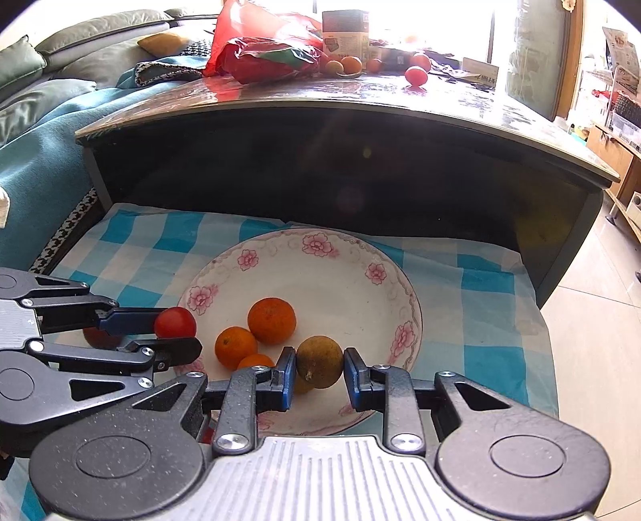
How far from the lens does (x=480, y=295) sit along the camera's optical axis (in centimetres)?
23.6

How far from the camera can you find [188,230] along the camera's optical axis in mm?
315

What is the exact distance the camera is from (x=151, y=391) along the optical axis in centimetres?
7.4

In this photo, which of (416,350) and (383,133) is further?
(383,133)

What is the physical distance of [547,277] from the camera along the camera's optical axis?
0.269m

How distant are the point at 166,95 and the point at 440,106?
1.312ft

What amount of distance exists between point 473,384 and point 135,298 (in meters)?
0.301

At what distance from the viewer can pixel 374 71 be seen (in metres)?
0.400

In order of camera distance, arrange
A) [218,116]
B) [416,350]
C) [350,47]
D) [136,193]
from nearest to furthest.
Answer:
1. [416,350]
2. [218,116]
3. [136,193]
4. [350,47]

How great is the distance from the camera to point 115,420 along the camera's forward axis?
5.4 cm

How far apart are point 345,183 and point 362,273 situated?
87 millimetres

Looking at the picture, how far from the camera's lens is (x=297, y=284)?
25.4 centimetres

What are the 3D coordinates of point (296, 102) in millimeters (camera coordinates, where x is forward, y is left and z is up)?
(206, 20, 145)

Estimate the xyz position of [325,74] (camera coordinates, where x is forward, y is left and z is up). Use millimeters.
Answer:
(325, -6, 278)

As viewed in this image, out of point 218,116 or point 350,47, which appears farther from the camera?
point 350,47

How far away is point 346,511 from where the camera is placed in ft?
0.125

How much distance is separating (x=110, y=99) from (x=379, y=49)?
0.615 metres
